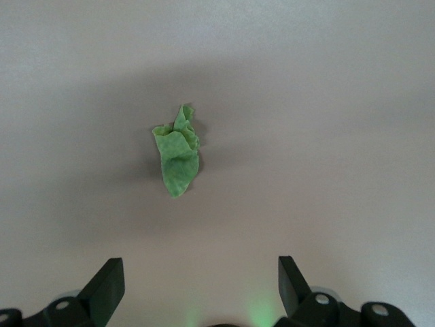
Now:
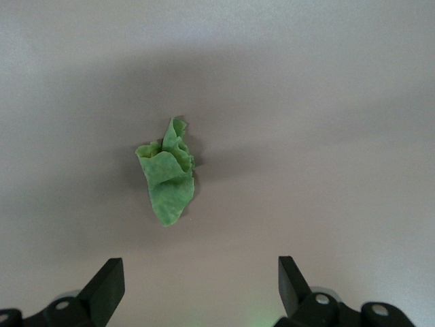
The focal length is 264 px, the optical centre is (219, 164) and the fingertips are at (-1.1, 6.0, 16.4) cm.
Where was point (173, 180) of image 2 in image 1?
[181, 157]
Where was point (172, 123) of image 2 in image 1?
[182, 109]
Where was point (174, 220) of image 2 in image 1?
[181, 192]
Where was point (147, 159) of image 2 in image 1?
[161, 136]
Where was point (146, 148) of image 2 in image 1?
[160, 128]
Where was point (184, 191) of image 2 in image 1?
[190, 166]
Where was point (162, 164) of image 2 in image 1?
[173, 142]
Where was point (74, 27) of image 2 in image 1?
[108, 31]
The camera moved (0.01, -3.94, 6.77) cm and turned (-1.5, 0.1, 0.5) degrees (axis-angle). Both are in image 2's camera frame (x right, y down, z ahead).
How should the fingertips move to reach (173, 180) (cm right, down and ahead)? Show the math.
In image 1: (181, 157)
Lens distortion: small
With the camera's turn undone = (181, 157) rotated by (1.5, -0.1, -0.5) degrees = (180, 150)
Shift in y = 150 - 180 = -30 px
Pixels from centre = 150 - 164 = -14 px
Depth = (focal length * move down - pixels from centre * move ahead) / shift = (264 * (-3.94) - (-14) * 6.77) / (-30) = (-1040.16 - (-94.78)) / (-30) = -945.38 / (-30) = 31.5 cm
Right of the camera = (x - centre x) * depth / focal length = (173 - 219) * 31.5 / 264 = -5.5 cm
Down from the camera = (y - centre y) * depth / focal length = (180 - 164) * 31.5 / 264 = 1.9 cm
Offset = (right, down, depth) - fingertips = (-5.5, 1.9, 31.5) - (-1.1, 6.0, 16.4) = (-4.4, -4.1, 15.1) cm
If I closed now, would that point be between the fingertips? no
